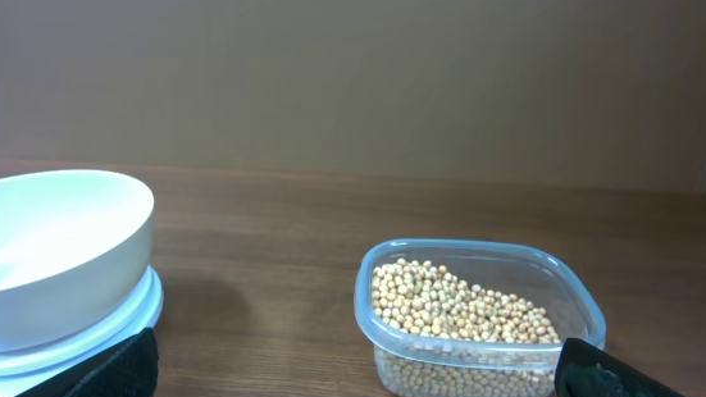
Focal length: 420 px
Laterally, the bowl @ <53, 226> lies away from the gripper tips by 26.2 cm to the left.
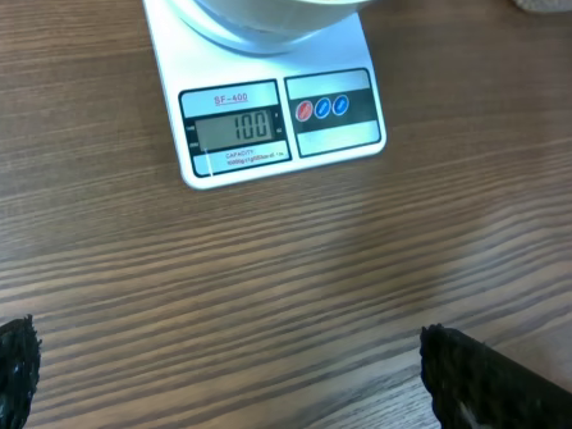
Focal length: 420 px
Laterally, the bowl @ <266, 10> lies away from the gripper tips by 1.3 cm to the right.
